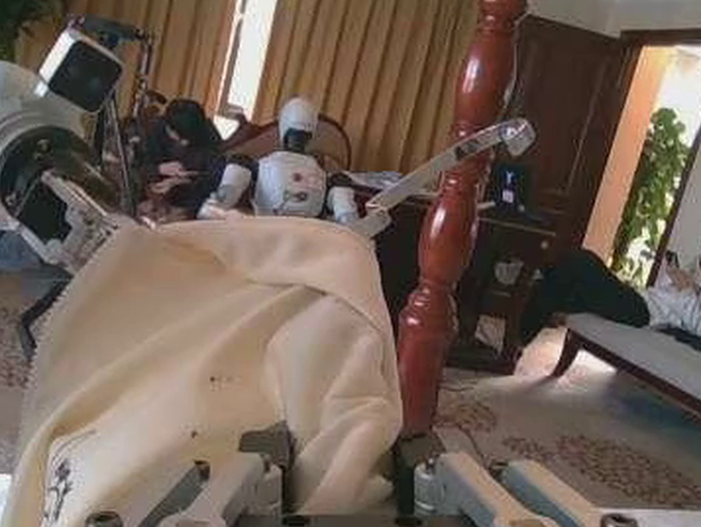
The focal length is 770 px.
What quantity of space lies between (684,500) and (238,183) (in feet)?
6.862

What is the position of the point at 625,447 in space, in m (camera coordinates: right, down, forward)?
(1.194, 0.803, 3.433)

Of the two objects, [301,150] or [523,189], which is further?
[523,189]

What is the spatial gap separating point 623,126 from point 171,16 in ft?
10.322

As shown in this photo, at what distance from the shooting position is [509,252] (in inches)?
162.98

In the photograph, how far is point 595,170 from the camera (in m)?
5.480

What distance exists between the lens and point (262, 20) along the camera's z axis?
17.456 ft

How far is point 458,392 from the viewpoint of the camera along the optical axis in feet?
11.901

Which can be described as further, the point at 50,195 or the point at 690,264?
the point at 690,264

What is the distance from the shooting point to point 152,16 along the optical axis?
5024 mm

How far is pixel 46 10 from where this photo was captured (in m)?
4.522

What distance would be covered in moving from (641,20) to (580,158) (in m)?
0.974

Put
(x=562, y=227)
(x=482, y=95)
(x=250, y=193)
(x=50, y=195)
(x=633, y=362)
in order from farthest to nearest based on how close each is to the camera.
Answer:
1. (x=562, y=227)
2. (x=633, y=362)
3. (x=250, y=193)
4. (x=482, y=95)
5. (x=50, y=195)

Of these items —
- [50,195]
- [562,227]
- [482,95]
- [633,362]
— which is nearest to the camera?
[50,195]

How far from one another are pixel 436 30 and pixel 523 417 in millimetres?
3314

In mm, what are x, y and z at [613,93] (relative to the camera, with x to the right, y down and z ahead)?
(1786, -1161, 5389)

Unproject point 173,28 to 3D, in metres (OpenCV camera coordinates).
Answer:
(-1.190, -1.577, 5.097)

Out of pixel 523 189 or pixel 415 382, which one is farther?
pixel 523 189

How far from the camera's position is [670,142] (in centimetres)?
493.0

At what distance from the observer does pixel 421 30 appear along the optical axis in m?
5.706

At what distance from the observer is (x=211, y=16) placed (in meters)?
5.181

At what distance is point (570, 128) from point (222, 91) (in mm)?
2396

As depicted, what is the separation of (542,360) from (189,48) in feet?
10.047
